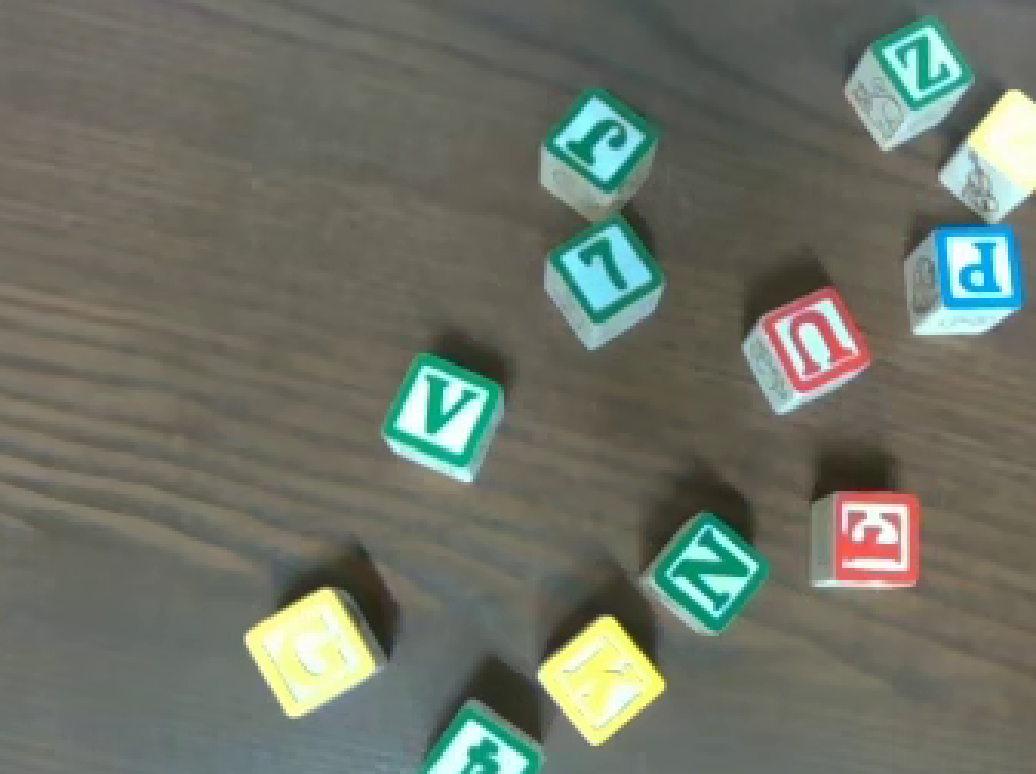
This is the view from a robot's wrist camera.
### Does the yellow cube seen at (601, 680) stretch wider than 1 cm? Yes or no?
yes

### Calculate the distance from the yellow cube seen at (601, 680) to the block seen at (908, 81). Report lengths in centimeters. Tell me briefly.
About 24 cm apart.

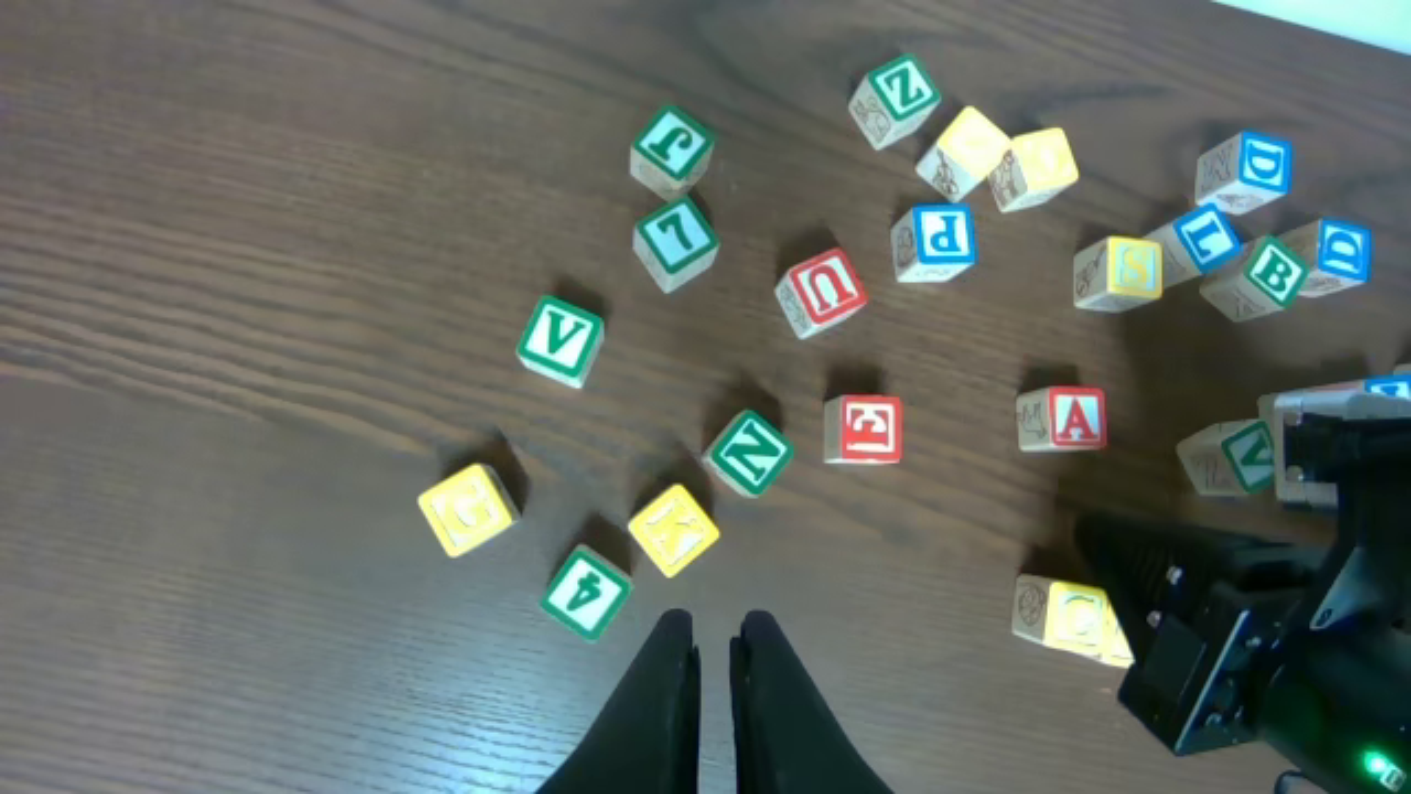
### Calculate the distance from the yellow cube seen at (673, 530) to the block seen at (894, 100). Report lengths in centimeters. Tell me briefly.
About 24 cm apart.

